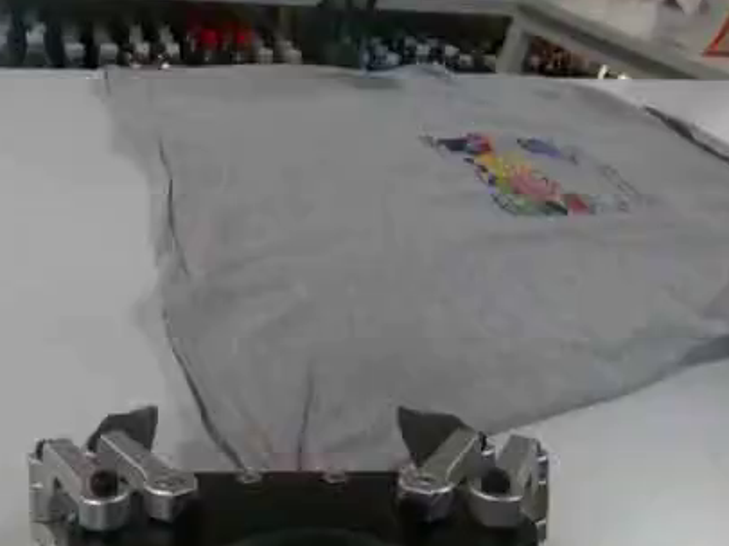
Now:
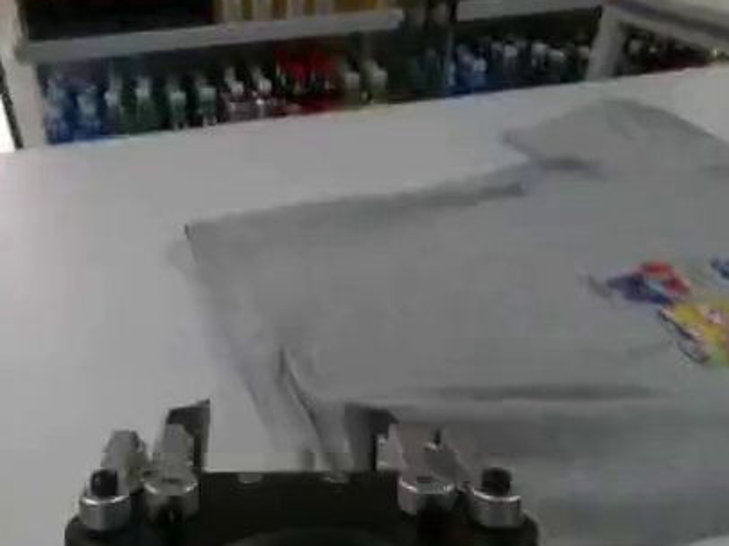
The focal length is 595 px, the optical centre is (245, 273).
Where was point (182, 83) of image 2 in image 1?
[80, 34]
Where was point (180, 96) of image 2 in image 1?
[78, 48]
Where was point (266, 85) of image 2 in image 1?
[174, 49]
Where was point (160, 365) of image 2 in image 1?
[1, 348]
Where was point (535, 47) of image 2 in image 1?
[446, 49]
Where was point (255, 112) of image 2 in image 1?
hidden
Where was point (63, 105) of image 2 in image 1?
out of view
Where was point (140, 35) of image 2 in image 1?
out of view
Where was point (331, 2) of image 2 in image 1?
out of view
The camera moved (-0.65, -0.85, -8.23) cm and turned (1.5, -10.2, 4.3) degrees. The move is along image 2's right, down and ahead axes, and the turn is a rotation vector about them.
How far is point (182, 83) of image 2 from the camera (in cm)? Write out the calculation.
Match in image 1: (80, 34)
Lens distortion: small
Without the rotation = (80, 34) rotated by (-1.5, 10.2, -4.3) degrees = (175, 68)
Shift in y = 68 − 83 = -15 px
Pixels from centre = 68 − 273 = -205 px
Depth = (focal length × move down − pixels from centre × move ahead) ÷ shift = (595 × (-0.85) − (-205) × (-8.23)) ÷ (-15) = (-505.75 − 1687.15) ÷ (-15) = -2192.9 ÷ (-15) = 146.2 cm
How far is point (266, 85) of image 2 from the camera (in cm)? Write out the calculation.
Match in image 1: (174, 49)
Lens distortion: small
Without the rotation = (174, 49) rotated by (-1.5, 10.2, -4.3) degrees = (265, 70)
Shift in y = 70 − 85 = -15 px
Pixels from centre = 70 − 273 = -203 px
Depth = (focal length × move down − pixels from centre × move ahead) ÷ shift = (595 × (-0.85) − (-203) × (-8.23)) ÷ (-15) = (-505.75 − 1670.69) ÷ (-15) = -2176.44 ÷ (-15) = 145.1 cm
